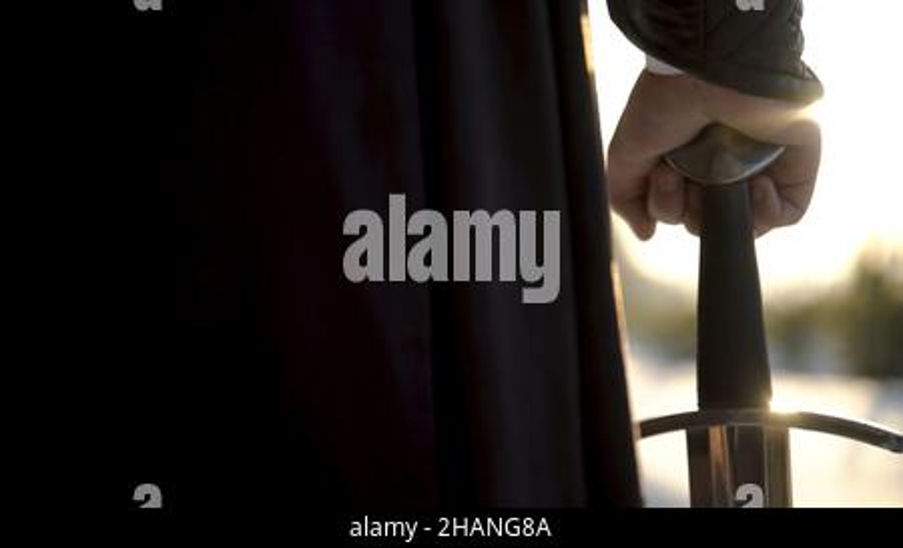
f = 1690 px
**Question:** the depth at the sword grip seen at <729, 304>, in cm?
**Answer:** 78.8 cm

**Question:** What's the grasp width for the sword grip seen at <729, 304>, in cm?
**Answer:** 2.9 cm

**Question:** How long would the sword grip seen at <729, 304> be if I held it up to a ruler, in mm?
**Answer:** 103 mm

